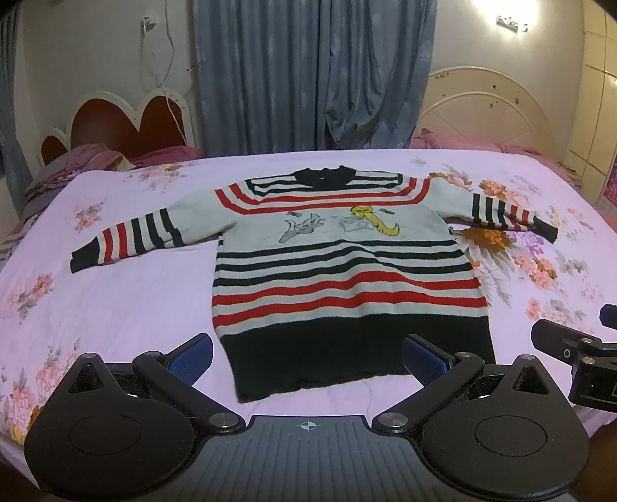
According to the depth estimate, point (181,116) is 157.8 cm from the camera.
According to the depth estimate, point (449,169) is 75.5 cm from the camera.
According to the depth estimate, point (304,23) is 125.6 cm from the camera.
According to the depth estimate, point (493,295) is 40.5 cm from the camera.
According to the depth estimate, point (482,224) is 54.3 cm from the camera.
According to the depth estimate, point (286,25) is 126.7 cm from the camera.
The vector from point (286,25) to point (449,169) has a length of 137.4 cm.
